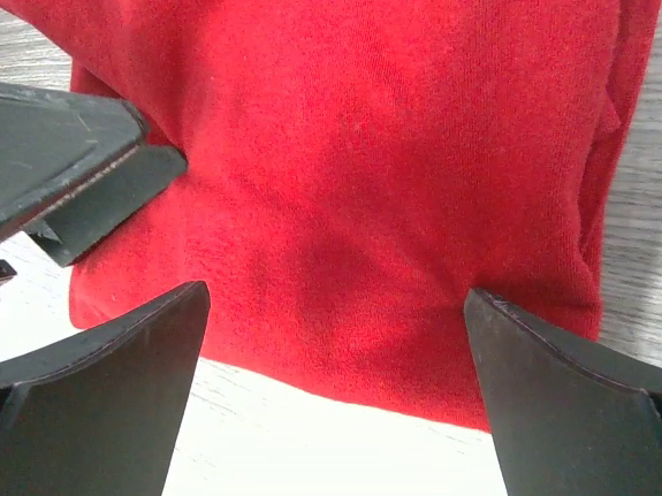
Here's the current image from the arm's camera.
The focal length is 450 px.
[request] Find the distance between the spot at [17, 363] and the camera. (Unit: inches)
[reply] The camera is 3 inches from the spot at [17, 363].
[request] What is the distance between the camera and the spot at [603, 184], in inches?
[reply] Maybe 5 inches.
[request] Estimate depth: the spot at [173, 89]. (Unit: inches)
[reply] It's 8 inches away.
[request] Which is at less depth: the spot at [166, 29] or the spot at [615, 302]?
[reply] It looks like the spot at [615, 302] is nearer.
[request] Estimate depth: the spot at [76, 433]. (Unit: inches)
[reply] That's 3 inches.
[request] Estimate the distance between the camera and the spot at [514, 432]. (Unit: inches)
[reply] I'd estimate 4 inches.
